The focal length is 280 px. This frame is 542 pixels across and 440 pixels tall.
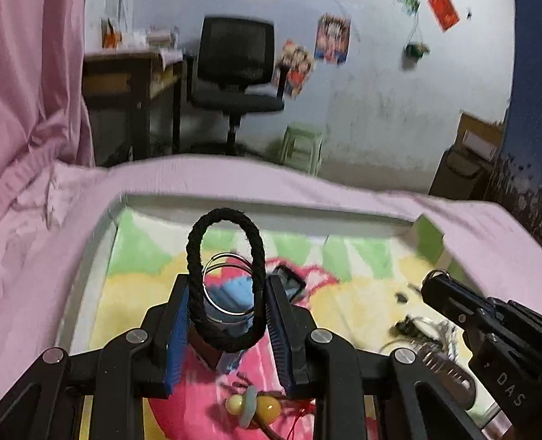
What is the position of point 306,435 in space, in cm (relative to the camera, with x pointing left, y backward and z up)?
(-2.5, -12.5, -12.1)

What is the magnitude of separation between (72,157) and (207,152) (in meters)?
1.148

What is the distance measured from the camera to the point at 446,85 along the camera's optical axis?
2.005 meters

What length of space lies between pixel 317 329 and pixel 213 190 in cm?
29.8

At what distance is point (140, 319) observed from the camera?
0.162 meters

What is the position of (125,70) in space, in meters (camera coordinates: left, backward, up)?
(0.395, -0.635, 0.424)

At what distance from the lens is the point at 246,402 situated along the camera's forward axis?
0.395 ft

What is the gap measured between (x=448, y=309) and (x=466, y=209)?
501mm

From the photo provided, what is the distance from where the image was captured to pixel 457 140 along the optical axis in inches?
56.67

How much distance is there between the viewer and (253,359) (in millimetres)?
163

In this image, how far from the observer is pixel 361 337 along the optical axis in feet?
0.644

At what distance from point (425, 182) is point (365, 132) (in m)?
0.912

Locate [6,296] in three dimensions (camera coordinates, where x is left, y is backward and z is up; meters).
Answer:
(0.201, -0.141, -0.064)

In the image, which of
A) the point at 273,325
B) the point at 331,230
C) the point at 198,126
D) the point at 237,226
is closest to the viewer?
the point at 273,325

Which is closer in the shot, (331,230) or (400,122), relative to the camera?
(331,230)

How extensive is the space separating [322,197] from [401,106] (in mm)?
2168

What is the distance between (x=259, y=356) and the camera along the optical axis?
166 mm

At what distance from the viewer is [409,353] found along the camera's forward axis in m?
0.070

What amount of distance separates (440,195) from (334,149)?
995mm

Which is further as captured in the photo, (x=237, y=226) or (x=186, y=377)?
(x=237, y=226)

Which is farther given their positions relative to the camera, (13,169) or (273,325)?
(13,169)

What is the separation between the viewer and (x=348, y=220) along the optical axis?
1.013 ft

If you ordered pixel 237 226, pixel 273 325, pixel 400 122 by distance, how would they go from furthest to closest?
pixel 400 122
pixel 237 226
pixel 273 325
